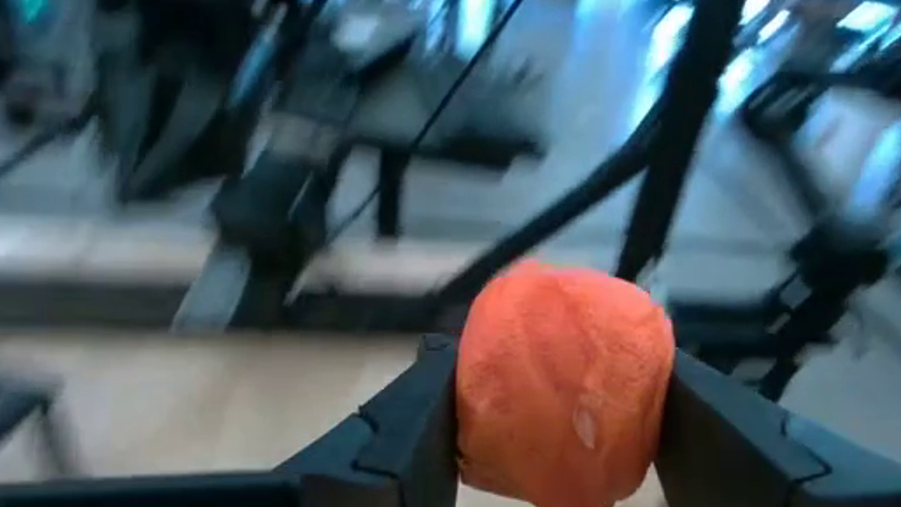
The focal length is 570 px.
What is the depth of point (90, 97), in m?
0.295
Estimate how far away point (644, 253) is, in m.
0.582
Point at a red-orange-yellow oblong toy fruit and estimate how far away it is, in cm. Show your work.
Location: (568, 342)
Edge pixels: (536, 505), (582, 269)
Size in the image = sqrt((582 - 536)^2 + (505 - 269)^2) = 240 px
Physical size ≈ 3.9 cm
Depth = focal length * physical size / size in the image = 570 * 3.9 / 240 = 9.3 cm
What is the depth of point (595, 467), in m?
0.086
